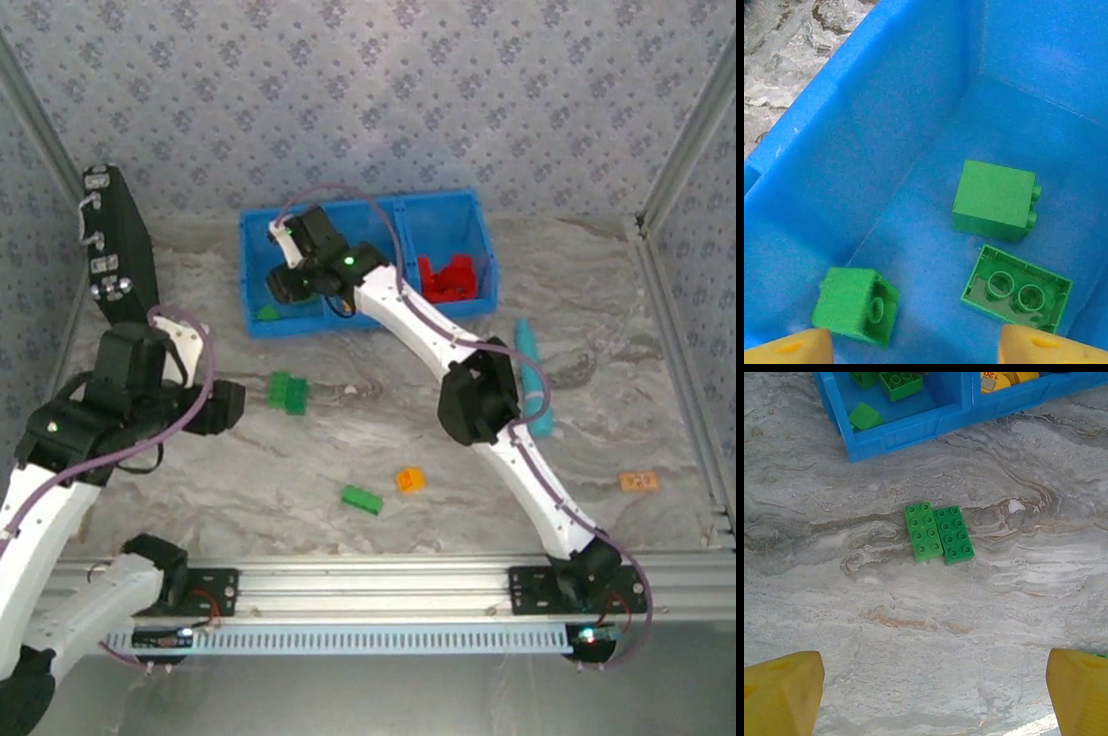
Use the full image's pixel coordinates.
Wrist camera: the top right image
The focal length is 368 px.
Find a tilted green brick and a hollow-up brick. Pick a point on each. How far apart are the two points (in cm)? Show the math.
Tilted green brick: pixel (855, 304), depth ≈ 17.8 cm
Hollow-up brick: pixel (1018, 290), depth ≈ 19.3 cm
Gap in the image plane ≈ 8.3 cm
Depth gap = 19.3 - 17.8 = 1.5 cm
Straight-line distance = sqrt(gap in the image plane^2 + depth gap^2) = sqrt(8.3^2 + 1.5^2) = 8.4 cm
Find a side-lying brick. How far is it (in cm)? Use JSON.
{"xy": [992, 201], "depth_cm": 19.1}
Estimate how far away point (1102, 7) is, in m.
0.17
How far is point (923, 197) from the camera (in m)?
0.23
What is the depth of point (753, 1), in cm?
31.4
